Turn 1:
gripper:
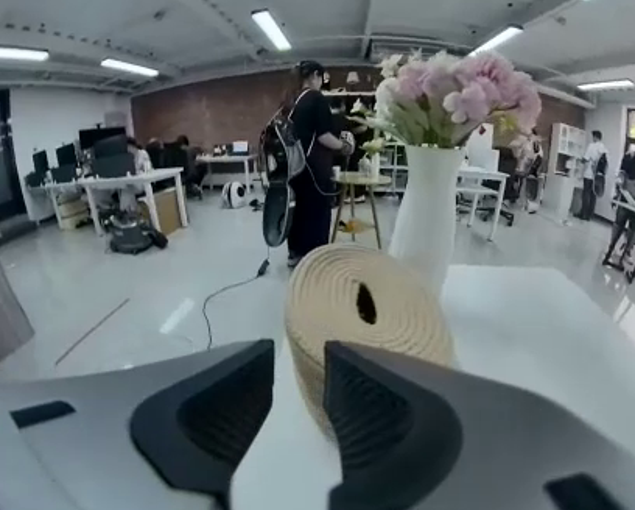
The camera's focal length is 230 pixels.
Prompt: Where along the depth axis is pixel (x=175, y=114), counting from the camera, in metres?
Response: approximately 4.11 m

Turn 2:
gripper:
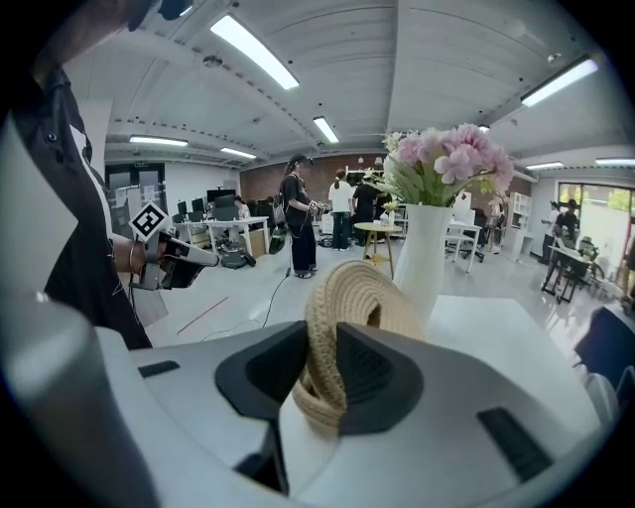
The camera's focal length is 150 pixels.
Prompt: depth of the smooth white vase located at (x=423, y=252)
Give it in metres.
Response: approximately 0.21 m

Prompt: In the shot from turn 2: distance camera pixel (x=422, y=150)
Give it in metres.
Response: approximately 0.14 m

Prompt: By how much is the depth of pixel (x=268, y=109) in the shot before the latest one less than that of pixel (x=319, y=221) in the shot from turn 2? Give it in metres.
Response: 0.95 m

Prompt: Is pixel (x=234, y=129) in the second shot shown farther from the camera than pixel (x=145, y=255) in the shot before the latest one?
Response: yep

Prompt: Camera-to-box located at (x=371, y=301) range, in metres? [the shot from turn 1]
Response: approximately 0.25 m

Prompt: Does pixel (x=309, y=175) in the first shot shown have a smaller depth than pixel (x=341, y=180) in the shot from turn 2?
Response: yep

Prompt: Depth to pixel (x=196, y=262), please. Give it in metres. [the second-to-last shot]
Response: approximately 1.98 m

